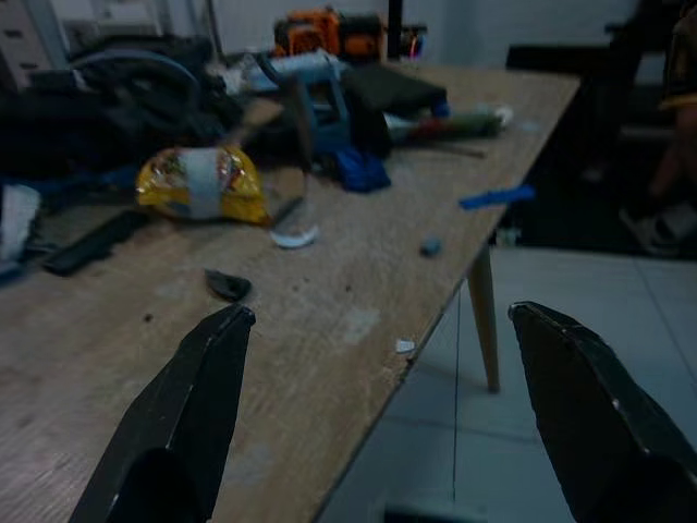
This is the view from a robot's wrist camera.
I'm trying to figure out if the small dark crumb at (228,286) or the small white scrap at (293,234) is closer to the camera. Which?
=> small dark crumb
Estimate how far from the lens the yellow snack packet at (202,182) is. Use cm. Just the number.
=> 36.3
Find which of the spot at (138,320) and the blue strip at (497,197) lies farther from the camera.
=> blue strip at (497,197)
How far into the scene is the blue block at (359,171), counting from the camera in cm? Just the number.
=> 42.6
How far does the small white scrap at (293,234) sit from the blue block at (359,171) in cm? Just the number.
=> 9.8
Between the blue strip at (497,197) and the yellow snack packet at (202,182), how far is it in cm? Just the number.
=> 25.5
Not the pixel distance, the real one: how far is the spot at (138,320) from the small dark crumb at (228,286) in cm? Just the number.
=> 6.3
depth from camera for the spot at (263,368)
Use cm. Just the number.
=> 26.2
